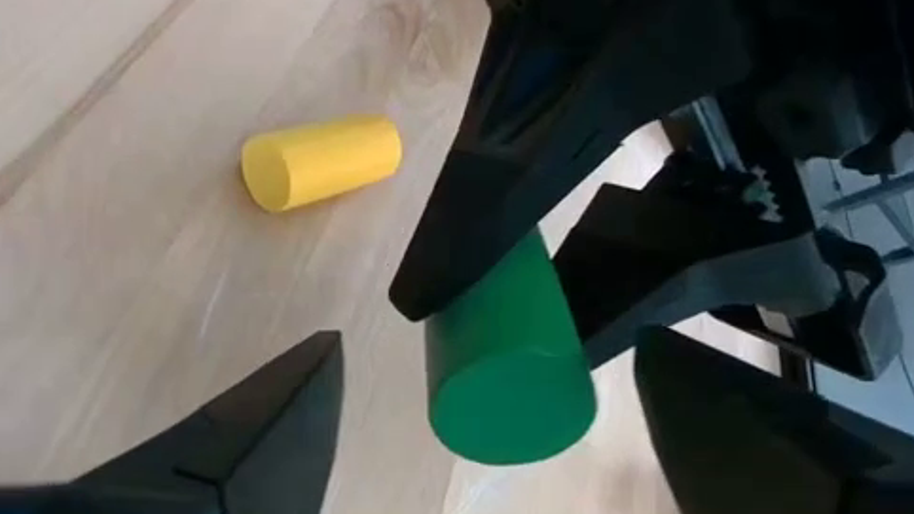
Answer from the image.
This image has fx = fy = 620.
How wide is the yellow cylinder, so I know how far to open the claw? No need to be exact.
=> 3 centimeters
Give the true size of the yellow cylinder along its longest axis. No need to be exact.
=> 7 centimeters
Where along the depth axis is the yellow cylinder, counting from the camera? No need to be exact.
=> 23 centimeters
